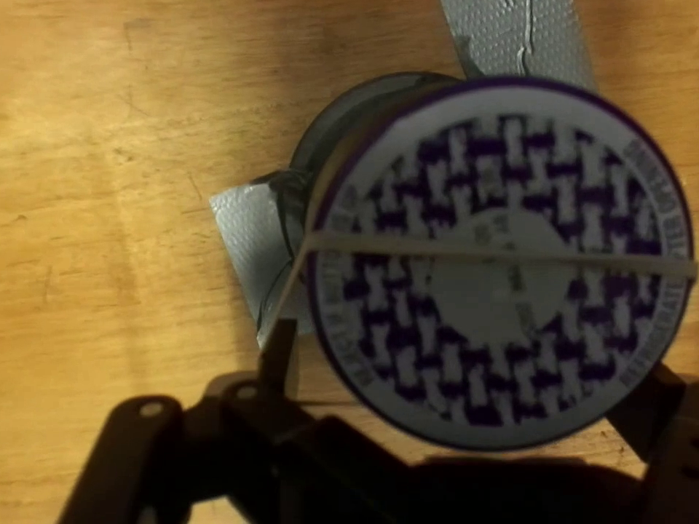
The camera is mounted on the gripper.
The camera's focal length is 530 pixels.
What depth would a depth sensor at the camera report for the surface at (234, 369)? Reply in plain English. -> The distance from the camera to the surface at (234, 369) is 0.239 meters.
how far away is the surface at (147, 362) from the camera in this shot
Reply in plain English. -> Relative to the camera, the surface at (147, 362) sits at a depth of 0.238 meters.
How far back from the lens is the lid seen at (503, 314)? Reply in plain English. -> Along the camera's viewing axis, the lid seen at (503, 314) is 0.096 meters out.
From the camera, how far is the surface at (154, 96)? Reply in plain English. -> In this image, the depth of the surface at (154, 96) is roughly 0.217 meters.
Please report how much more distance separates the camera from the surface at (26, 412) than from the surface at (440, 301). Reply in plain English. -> The front-to-back separation from the surface at (440, 301) back to the surface at (26, 412) is 0.147 meters.
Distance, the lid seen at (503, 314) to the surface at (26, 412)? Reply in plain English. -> The lid seen at (503, 314) and the surface at (26, 412) are 0.237 meters apart.
